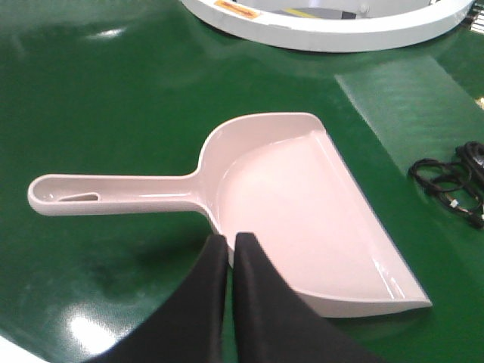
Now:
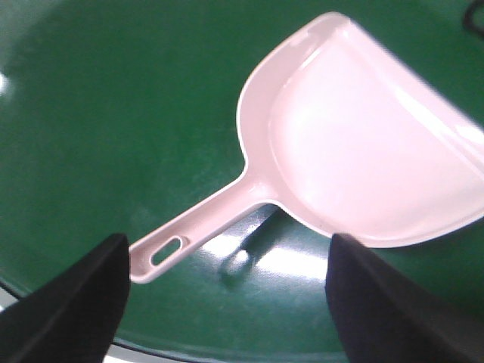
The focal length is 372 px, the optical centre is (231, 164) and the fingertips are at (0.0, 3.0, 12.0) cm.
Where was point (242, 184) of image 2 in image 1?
[180, 185]
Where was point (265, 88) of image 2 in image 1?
[239, 138]
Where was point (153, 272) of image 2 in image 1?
[52, 204]
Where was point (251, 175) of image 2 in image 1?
[195, 182]
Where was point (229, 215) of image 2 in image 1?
[156, 199]
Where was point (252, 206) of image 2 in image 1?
[182, 202]
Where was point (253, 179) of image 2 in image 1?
[193, 187]
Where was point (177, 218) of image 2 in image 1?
[109, 177]
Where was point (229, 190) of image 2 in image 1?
[167, 183]
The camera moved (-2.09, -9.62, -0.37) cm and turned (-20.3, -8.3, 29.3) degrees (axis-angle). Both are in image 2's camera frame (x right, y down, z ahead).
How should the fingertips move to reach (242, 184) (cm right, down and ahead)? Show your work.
In image 1: (180, 185)
Lens distortion: small
With the camera's turn undone = (180, 185) rotated by (20.3, 8.3, -29.3) degrees = (215, 65)
Shift in y = 65 - 184 = -119 px
Pixels from centre = 65 - 164 = -99 px
Depth = (focal length * move down - pixels from centre * move ahead) / shift = (372 * (-9.62) - (-99) * (-0.37)) / (-119) = (-3578.64 - 36.63) / (-119) = -3615.27 / (-119) = 30.4 cm
Right of the camera = (x - centre x) * depth / focal length = (242 - 231) * 30.4 / 372 = 0.9 cm
Down from the camera = (y - centre y) * depth / focal length = (184 - 164) * 30.4 / 372 = 1.6 cm
Offset = (right, down, depth) - fingertips = (0.9, 1.6, 30.4) - (0.0, 3.0, 12.0) = (0.9, -1.4, 18.4) cm
Would closing now pinch that exact spot? no
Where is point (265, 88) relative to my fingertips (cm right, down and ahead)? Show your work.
In image 1: (239, 138)
Lens distortion: small
With the camera's turn undone = (239, 138) rotated by (20.3, 8.3, -29.3) degrees = (244, -14)
Shift in y = -14 - 88 = -102 px
Pixels from centre = -14 - 164 = -178 px
Depth = (focal length * move down - pixels from centre * move ahead) / shift = (372 * (-9.62) - (-178) * (-0.37)) / (-102) = (-3578.64 - 65.86) / (-102) = -3644.5 / (-102) = 35.7 cm
Right of the camera = (x - centre x) * depth / focal length = (265 - 231) * 35.7 / 372 = 3.3 cm
Down from the camera = (y - centre y) * depth / focal length = (88 - 164) * 35.7 / 372 = -7.3 cm
Offset = (right, down, depth) - fingertips = (3.3, -7.3, 35.7) - (0.0, 3.0, 12.0) = (3.3, -10.3, 23.7) cm
Would closing now pinch that exact spot? no
